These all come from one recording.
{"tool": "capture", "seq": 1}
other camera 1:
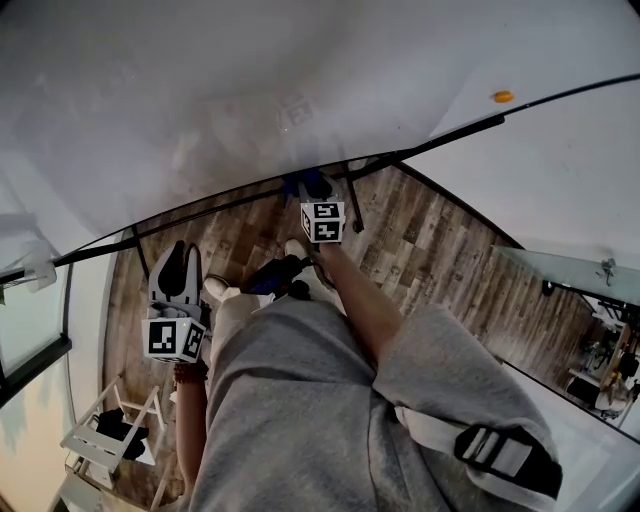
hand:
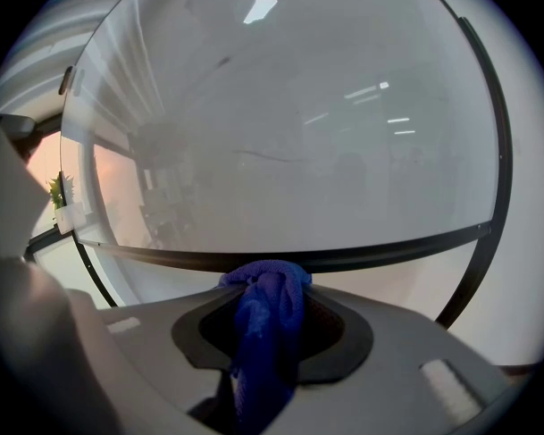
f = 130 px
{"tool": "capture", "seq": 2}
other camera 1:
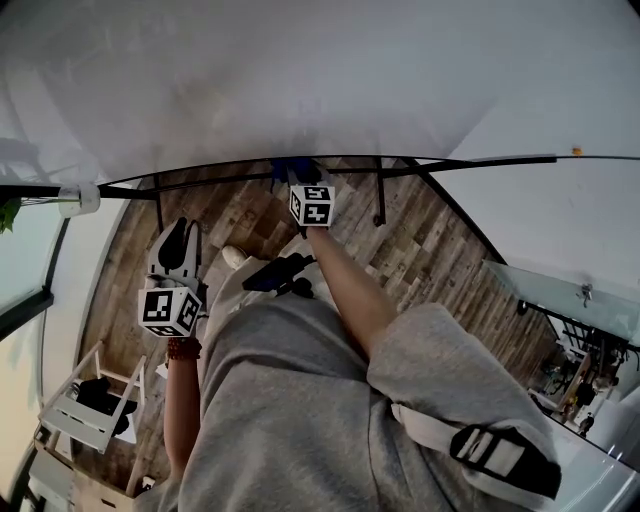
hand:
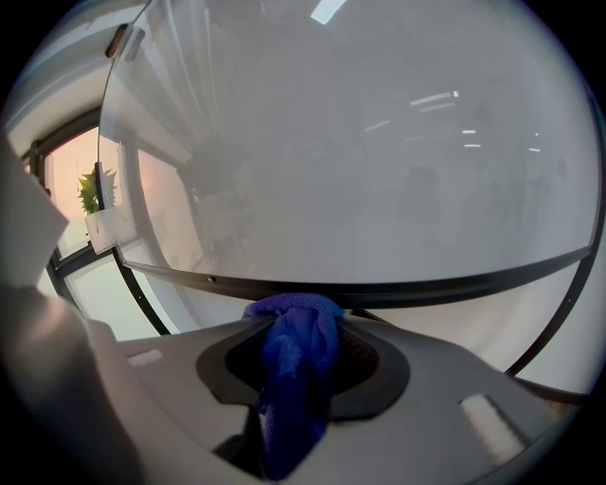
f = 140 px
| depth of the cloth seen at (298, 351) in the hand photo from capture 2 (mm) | 71 |
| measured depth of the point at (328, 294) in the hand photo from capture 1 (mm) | 73 |
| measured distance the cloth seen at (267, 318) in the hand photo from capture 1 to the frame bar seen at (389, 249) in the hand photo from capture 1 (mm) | 110 |
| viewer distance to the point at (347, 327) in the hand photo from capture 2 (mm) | 73 |
